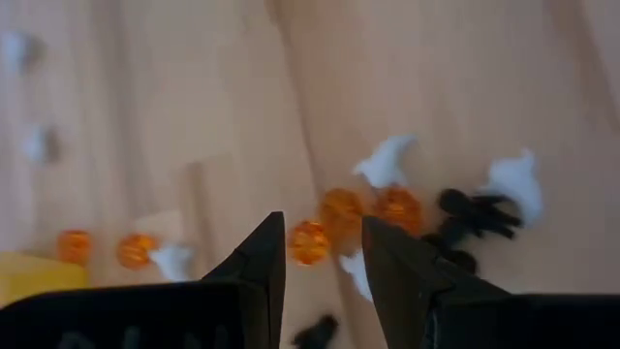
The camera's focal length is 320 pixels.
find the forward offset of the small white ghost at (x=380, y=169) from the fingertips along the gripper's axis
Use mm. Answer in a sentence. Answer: The axial distance from the jaws to the small white ghost at (x=380, y=169) is 48 millimeters.
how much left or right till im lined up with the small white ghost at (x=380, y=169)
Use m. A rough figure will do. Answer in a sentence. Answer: Lining my fingers up with the small white ghost at (x=380, y=169) takes a sideways move of 0.02 meters to the right.
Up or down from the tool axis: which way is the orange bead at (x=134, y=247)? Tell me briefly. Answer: Shift down.
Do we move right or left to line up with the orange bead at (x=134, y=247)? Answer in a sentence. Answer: Horizontally, the orange bead at (x=134, y=247) is offset from the gripper to the left.
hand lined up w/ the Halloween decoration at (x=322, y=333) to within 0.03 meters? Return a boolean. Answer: False
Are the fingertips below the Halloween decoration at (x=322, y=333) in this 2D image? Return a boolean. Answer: False.
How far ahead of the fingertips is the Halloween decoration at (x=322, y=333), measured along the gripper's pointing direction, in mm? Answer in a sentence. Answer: Along where the gripper points, the separation between its tips and the Halloween decoration at (x=322, y=333) is 26 millimeters.
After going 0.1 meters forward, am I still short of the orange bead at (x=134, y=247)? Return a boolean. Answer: False
